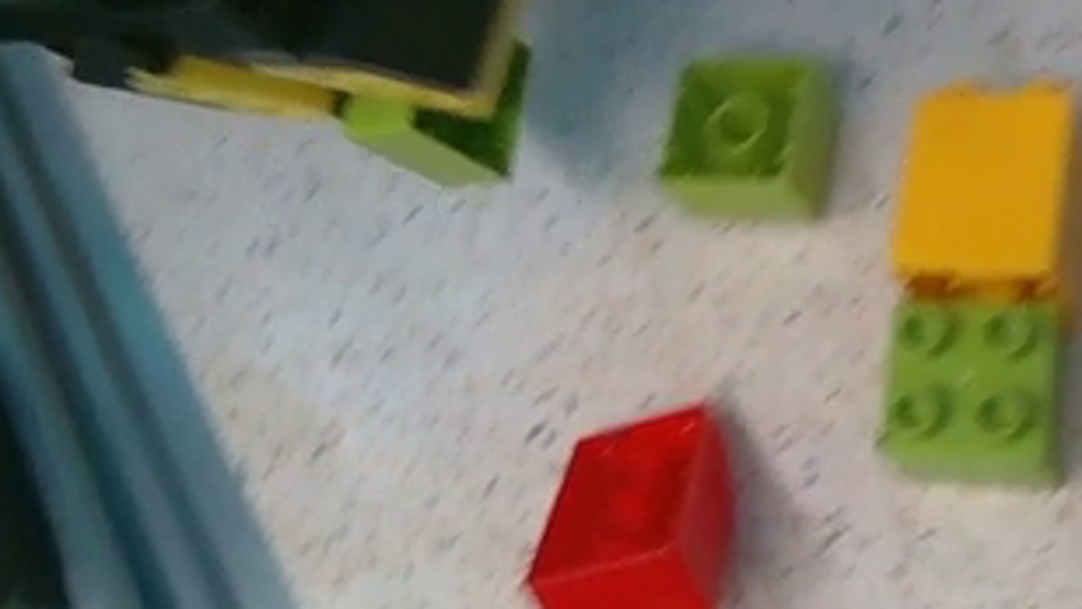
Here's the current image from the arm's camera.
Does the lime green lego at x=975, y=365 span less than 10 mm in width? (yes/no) no
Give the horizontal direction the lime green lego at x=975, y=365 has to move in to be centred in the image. left
